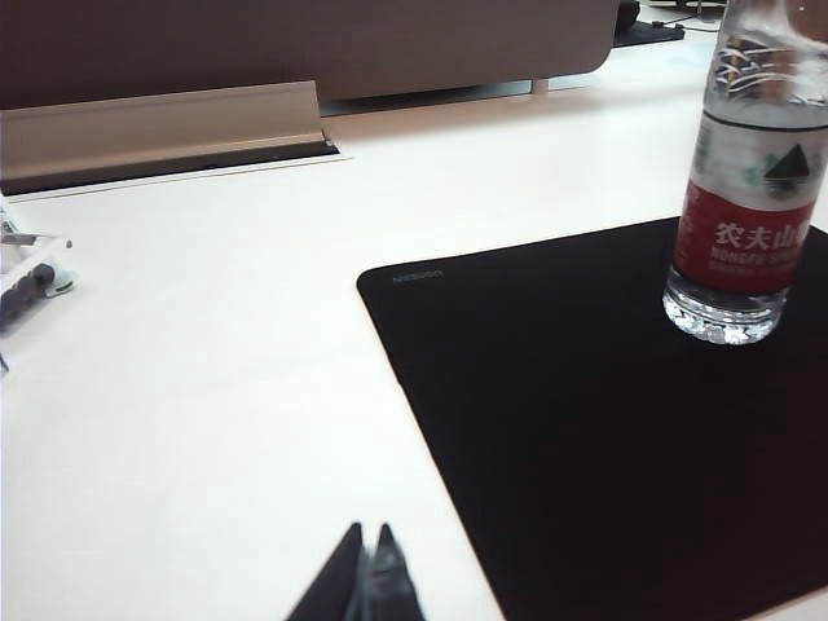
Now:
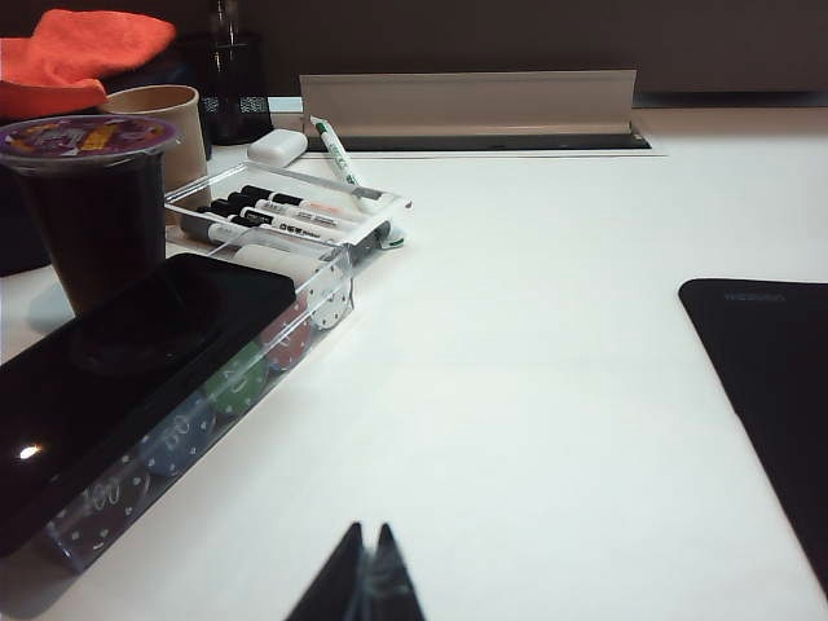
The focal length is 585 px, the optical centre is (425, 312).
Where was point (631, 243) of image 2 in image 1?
[317, 246]
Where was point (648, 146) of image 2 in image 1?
[337, 151]
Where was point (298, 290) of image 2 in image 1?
out of view
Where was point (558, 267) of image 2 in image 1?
[245, 281]
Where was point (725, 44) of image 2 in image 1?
[389, 51]
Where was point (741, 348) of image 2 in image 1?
[405, 324]
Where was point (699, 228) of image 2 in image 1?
[377, 222]
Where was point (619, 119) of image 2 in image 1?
[310, 128]
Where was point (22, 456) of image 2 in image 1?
out of view
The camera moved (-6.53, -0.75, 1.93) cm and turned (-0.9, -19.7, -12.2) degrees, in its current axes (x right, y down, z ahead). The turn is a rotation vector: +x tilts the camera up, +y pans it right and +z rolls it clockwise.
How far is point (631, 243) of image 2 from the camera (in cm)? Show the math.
In image 1: (317, 246)
Lens distortion: small
Without the rotation = (317, 246) rotated by (0.9, 19.7, 12.2) degrees = (536, 237)
Disparity in x = 536 - 631 = -95 px
Pixels from centre = 536 - 425 = 111 px
Depth = (focal length * move right - pixels from centre * move ahead) / disparity = (585 * (-6.53) - 111 * 1.93) / (-95) = (-3820.05 - 214.23) / (-95) = -4034.28 / (-95) = 42.5 cm
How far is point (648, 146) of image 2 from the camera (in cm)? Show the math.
In image 1: (337, 151)
Lens distortion: small
Without the rotation = (337, 151) rotated by (0.9, 19.7, 12.2) degrees = (577, 145)
Disparity in x = 577 - 648 = -71 px
Pixels from centre = 577 - 425 = 152 px
Depth = (focal length * move right - pixels from centre * move ahead) / disparity = (585 * (-6.53) - 152 * 1.93) / (-71) = (-3820.05 - 293.36) / (-71) = -4113.41 / (-71) = 57.9 cm
